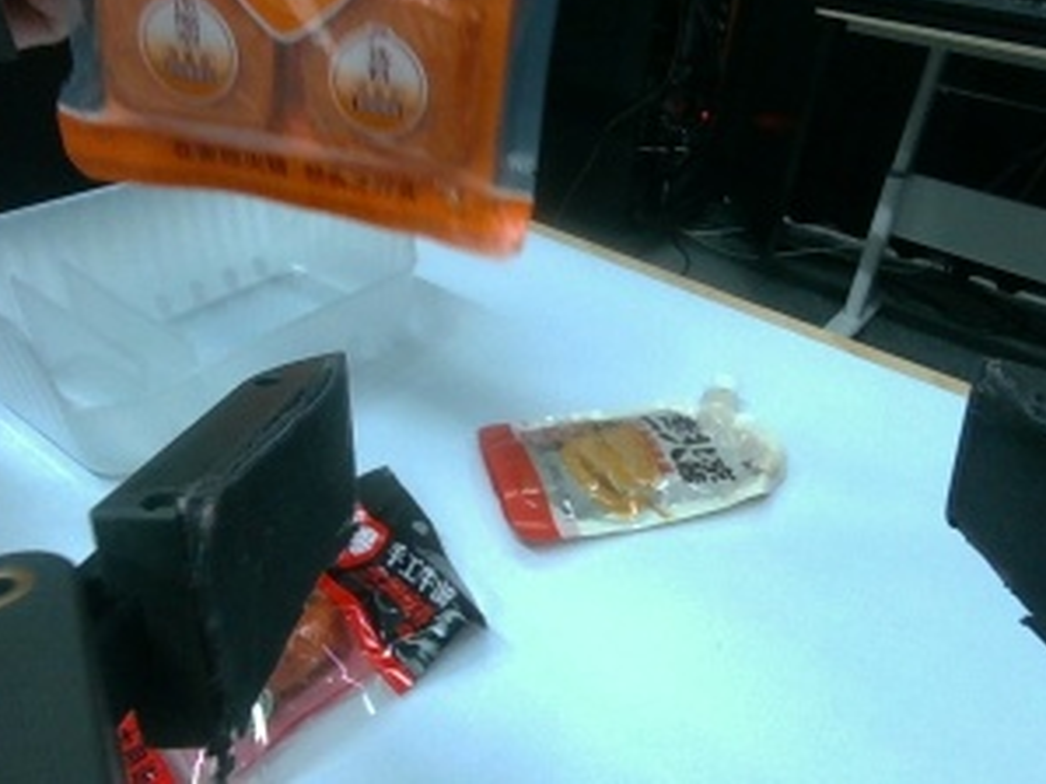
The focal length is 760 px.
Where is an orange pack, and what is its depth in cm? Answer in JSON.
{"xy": [306, 75], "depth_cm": 24.9}
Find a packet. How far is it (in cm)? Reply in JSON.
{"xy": [599, 474], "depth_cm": 38.8}
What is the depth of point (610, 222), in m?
1.870
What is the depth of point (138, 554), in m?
0.062
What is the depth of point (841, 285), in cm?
205.8
